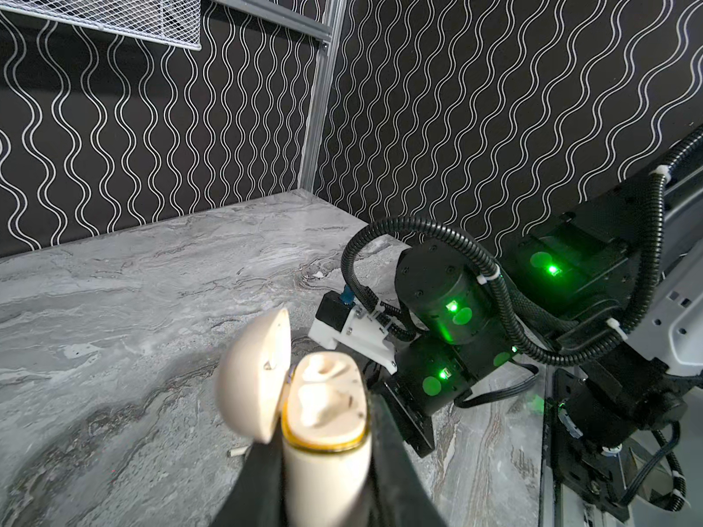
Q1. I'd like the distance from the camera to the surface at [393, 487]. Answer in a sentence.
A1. The surface at [393, 487] sits about 6.6 centimeters away.

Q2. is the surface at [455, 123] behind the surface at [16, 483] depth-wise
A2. Yes

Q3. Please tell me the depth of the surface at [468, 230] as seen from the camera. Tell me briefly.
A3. Around 73.1 centimeters.

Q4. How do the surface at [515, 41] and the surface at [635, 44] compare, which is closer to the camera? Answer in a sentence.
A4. I'd say the surface at [635, 44].

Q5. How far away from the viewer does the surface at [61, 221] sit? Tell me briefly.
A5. Roughly 46.4 centimeters from the viewpoint.

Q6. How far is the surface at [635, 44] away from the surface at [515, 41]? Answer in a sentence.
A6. I get 17.6 centimeters.

